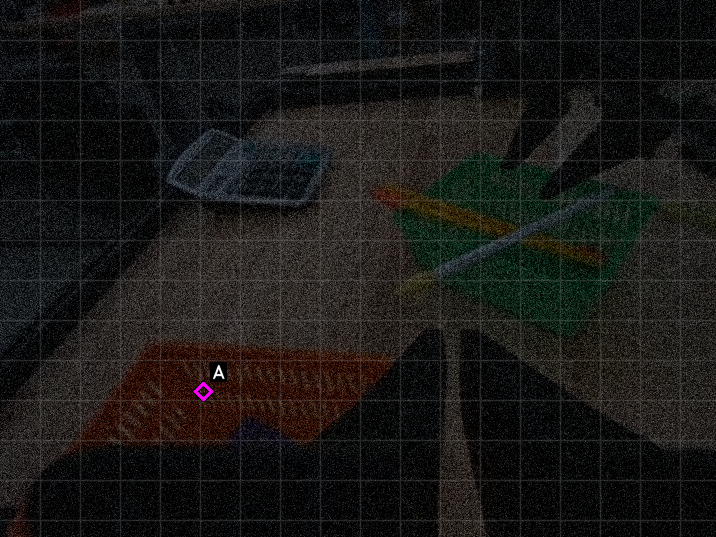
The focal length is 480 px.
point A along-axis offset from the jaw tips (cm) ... 15.5
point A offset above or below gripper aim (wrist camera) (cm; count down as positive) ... 11.3
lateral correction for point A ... left
